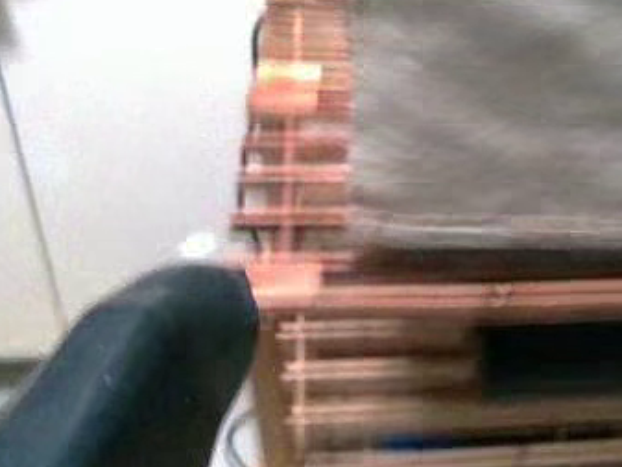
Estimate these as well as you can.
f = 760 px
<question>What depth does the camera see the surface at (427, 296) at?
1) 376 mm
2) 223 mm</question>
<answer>1</answer>
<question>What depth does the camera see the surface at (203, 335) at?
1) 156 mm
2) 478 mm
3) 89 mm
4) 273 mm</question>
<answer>3</answer>
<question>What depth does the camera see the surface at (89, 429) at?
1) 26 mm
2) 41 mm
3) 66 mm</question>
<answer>3</answer>
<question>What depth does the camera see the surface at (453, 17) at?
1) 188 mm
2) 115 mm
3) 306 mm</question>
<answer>3</answer>
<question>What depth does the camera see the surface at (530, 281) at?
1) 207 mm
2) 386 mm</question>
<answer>2</answer>
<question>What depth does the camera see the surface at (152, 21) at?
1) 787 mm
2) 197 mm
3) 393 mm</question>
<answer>1</answer>
